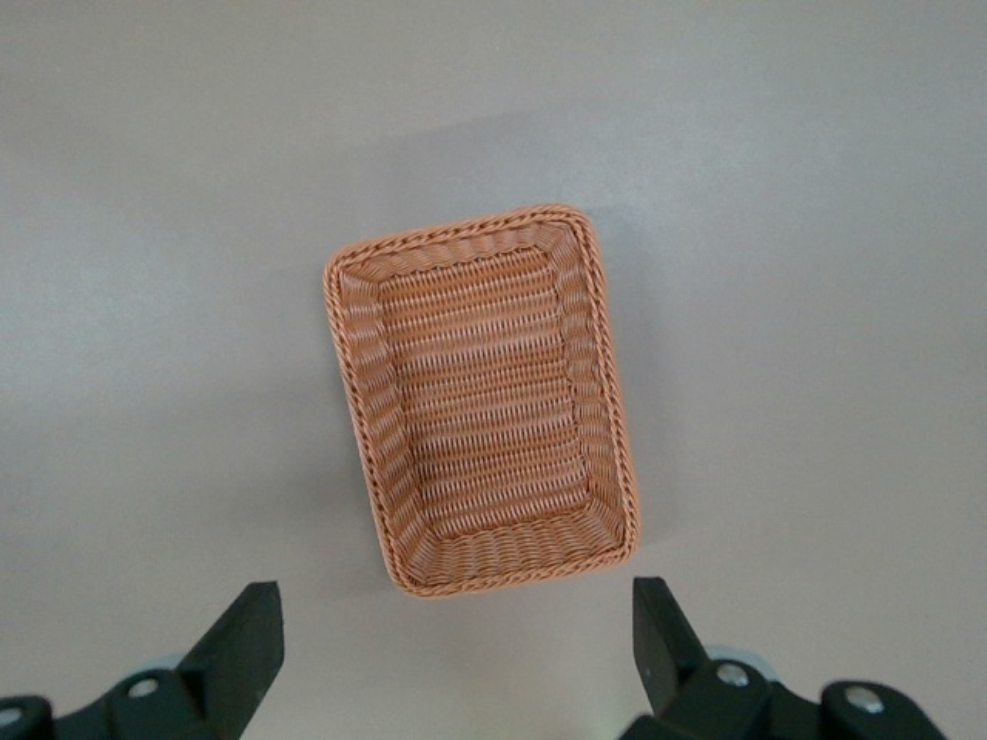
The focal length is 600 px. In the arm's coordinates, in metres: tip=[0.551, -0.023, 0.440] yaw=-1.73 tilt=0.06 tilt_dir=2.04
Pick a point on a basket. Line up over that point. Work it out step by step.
Basket: pixel (481, 398)
Where the gripper would land: (502, 367)
Error right in the picture ≈ -0.020 m
Error up in the picture ≈ -0.032 m
Picture right, in the arm's axes = (cos(yaw), sin(yaw)) = (cos(-1.73), sin(-1.73)) = (-0.159, -0.987)
Picture up, in the arm's axes = (-sin(yaw), cos(yaw)) = (0.987, -0.159)
Move = error right * picture right + error up * picture up = -0.020 * (-0.159, -0.987) + (-0.032) * (0.987, -0.159) = (-0.028, 0.025) m
Target = tip + move = (0.551, -0.023) + (-0.028, 0.025) = (0.523, 0.002) m
Distance to move = sqrt((-0.028)^2 + 0.025^2) = 0.038 m
Lined up before moving (within 0.02 m)? 0.038 >= 0.02, so no
